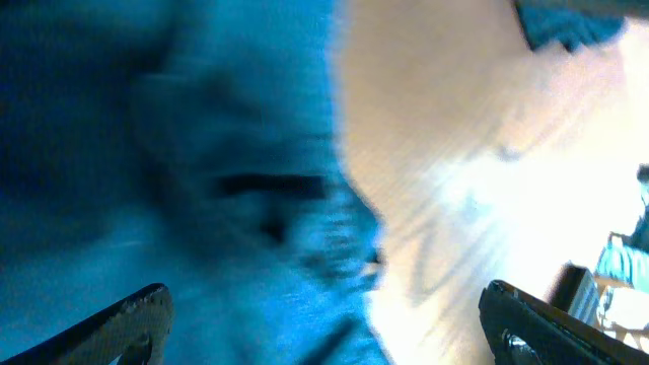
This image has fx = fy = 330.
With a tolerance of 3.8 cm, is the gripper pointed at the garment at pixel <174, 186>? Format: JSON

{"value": false}

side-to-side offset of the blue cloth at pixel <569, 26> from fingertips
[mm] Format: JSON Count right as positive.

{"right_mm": 259}

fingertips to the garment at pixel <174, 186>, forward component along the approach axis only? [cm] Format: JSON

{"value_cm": 6.7}

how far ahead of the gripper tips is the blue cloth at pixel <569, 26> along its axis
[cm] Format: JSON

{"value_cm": 31.6}

